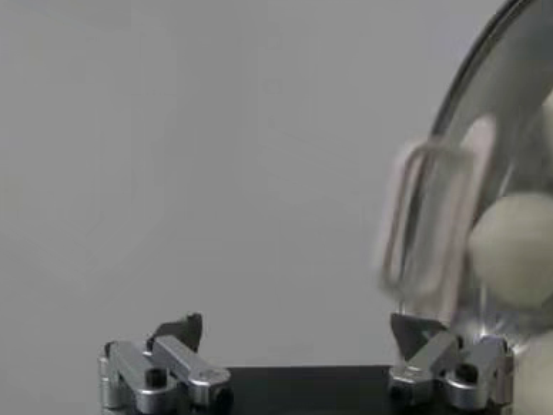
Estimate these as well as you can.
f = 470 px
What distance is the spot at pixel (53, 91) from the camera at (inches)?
About 22 in
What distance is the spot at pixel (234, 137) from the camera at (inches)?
About 23 in
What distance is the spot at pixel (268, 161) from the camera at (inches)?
About 23 in
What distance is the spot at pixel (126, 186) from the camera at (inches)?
About 22 in
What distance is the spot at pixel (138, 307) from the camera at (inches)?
About 22 in
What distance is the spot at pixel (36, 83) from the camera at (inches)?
About 22 in
